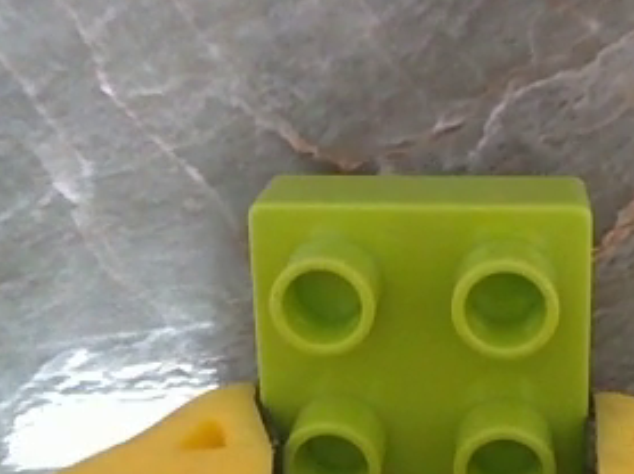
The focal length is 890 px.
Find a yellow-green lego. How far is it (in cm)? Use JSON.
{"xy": [423, 320], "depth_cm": 8.3}
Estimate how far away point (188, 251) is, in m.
0.099
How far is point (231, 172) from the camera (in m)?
0.098
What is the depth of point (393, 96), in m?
0.096
